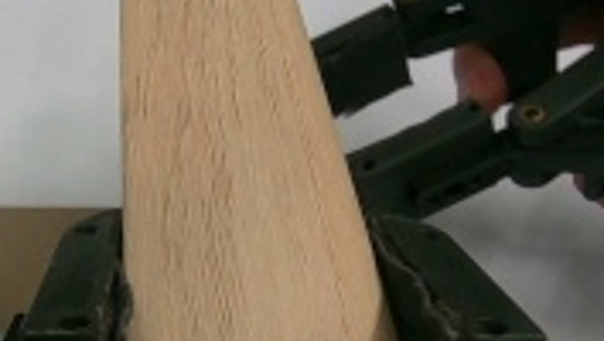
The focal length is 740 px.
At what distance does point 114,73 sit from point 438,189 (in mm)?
163

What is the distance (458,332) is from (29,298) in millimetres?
154

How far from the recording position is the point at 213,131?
0.334 ft

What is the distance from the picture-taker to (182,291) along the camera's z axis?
3.29 inches

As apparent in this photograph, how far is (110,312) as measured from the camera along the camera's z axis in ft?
0.251

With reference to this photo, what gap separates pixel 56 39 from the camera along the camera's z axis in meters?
0.294

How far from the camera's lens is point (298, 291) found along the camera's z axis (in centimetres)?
8.5

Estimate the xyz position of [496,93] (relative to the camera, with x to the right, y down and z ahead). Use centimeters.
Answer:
(5.3, -2.1, 22.4)

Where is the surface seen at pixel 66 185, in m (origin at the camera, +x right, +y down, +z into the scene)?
(-0.079, 0.005, 0.239)

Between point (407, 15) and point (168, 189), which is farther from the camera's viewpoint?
point (407, 15)

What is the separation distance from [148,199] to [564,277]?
0.243 metres

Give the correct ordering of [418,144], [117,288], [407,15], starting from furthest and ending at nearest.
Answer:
[407,15], [418,144], [117,288]

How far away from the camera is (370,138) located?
12.68 inches

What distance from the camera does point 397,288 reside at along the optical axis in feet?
0.282

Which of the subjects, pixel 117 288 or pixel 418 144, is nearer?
pixel 117 288

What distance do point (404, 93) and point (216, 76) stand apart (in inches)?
9.93

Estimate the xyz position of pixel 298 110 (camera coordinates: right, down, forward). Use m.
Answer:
(-0.001, -0.008, 0.106)

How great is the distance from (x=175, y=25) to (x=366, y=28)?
9.7 cm

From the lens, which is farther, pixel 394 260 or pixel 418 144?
pixel 418 144

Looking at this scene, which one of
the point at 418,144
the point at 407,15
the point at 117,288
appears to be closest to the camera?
the point at 117,288

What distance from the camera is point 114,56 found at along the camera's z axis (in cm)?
29.9

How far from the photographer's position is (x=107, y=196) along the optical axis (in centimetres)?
24.3

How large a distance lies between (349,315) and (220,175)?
0.084ft
